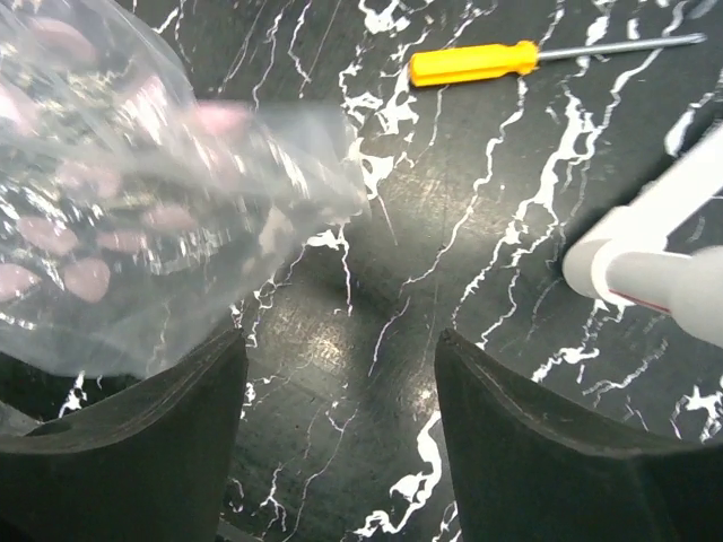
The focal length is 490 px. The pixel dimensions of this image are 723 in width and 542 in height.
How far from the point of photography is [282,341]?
0.977ft

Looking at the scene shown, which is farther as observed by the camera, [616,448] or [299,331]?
[299,331]

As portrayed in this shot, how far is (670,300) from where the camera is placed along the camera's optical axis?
0.182 meters

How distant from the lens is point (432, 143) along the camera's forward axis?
0.286 m

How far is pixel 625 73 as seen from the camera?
282mm

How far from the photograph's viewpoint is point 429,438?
302 mm

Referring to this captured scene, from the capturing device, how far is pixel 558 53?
0.274 m

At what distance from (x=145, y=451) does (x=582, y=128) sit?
0.940ft

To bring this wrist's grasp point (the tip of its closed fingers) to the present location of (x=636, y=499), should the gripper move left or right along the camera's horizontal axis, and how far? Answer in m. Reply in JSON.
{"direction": "right", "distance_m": 0.035}

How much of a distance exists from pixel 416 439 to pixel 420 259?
112mm

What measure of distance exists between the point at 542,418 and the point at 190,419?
0.217 feet

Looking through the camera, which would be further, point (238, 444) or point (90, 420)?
point (238, 444)

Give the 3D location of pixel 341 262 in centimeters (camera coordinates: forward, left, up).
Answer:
(29.3, 1.2, 0.5)

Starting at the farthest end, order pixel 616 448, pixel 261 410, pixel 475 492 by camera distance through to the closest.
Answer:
pixel 261 410, pixel 475 492, pixel 616 448

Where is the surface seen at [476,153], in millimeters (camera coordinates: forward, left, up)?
(287, -66, 68)

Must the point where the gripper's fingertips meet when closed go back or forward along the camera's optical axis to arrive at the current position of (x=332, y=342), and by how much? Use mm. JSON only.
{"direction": "forward", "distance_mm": 149}

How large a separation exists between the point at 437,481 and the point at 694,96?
0.271 m

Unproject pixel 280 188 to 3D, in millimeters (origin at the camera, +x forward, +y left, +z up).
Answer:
(289, 48, 49)

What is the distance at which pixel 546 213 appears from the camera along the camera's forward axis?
0.290 metres

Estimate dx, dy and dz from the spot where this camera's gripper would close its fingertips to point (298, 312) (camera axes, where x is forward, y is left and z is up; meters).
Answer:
(0.147, 0.031, -0.004)

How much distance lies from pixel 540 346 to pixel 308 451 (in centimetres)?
15.6

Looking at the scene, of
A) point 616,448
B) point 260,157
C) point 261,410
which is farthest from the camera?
point 261,410

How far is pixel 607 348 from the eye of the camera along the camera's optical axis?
11.67 inches

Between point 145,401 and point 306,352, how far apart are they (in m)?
0.212

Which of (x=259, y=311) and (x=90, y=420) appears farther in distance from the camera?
(x=259, y=311)

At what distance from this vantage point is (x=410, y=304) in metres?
0.295

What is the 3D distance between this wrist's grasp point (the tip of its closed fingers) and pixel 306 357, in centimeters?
15.5
